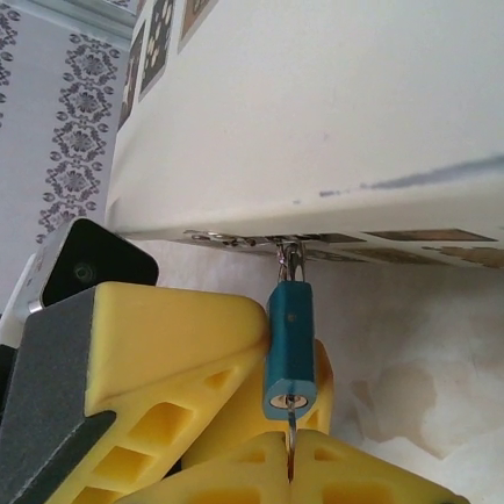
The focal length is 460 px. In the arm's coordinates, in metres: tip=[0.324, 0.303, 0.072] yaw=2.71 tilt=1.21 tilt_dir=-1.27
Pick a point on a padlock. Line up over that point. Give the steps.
Padlock: pixel (289, 343)
Going straight down, the gripper lands at: (482, 449)
Offset right in the picture ≈ 0.004 m
Offset up in the picture ≈ 0.023 m
Picture right, in the arm's axes = (cos(yaw), sin(yaw)) = (cos(2.71), sin(2.71)) = (-0.908, 0.418)
Picture up, in the arm's axes = (-sin(yaw), cos(yaw)) = (-0.418, -0.908)
Move = offset right * picture right + offset up * picture up = 0.004 * (-0.908, 0.418) + 0.023 * (-0.418, -0.908) = (-0.013, -0.019) m
Target = tip + move = (0.324, 0.303) + (-0.013, -0.019) = (0.311, 0.284) m
Length of the move = sqrt((-0.013)^2 + (-0.019)^2) = 0.023 m
Already lined up (within 0.02 m)? 0.023 >= 0.02, so no
